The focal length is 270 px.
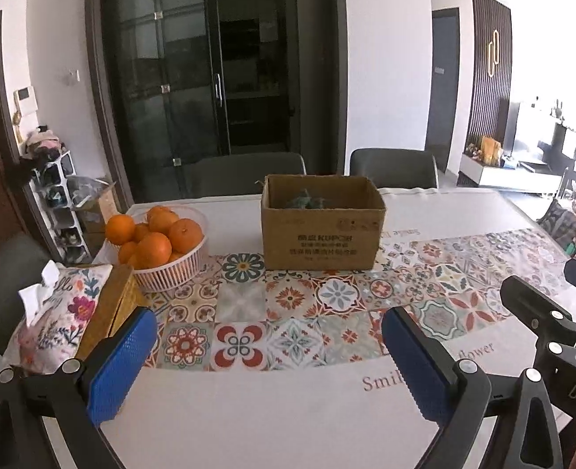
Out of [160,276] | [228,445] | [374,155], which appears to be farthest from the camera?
[374,155]

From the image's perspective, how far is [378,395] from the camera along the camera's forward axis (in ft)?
1.121

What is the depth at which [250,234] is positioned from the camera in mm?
685

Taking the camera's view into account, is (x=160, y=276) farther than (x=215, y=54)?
No

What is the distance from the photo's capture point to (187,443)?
276mm

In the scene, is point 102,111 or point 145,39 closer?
point 145,39

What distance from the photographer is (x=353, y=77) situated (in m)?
1.388

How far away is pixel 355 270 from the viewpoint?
56.9cm

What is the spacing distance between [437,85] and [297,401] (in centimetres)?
393.2

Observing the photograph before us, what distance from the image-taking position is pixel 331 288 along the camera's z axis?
1.740 ft

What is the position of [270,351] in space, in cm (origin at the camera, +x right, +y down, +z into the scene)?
(-2.7, 19.0, 41.4)

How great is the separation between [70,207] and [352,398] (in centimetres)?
193.0

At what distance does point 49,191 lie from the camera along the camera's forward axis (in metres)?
1.319

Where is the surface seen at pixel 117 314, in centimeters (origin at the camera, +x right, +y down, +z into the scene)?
(-26.7, 12.8, 35.6)

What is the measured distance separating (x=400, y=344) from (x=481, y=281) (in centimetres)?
59.4

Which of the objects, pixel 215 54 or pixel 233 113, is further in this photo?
pixel 233 113

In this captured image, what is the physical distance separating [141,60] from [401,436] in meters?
1.992

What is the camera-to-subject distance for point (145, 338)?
0.095 meters

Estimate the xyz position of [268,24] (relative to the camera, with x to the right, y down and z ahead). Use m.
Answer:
(-0.103, -1.440, 1.468)

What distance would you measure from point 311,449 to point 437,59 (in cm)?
408.5

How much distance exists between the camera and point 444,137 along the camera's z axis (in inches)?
115.55

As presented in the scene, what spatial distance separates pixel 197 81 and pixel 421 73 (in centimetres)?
141.4

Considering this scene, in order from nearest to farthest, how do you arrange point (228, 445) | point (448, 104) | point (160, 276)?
point (228, 445) < point (160, 276) < point (448, 104)
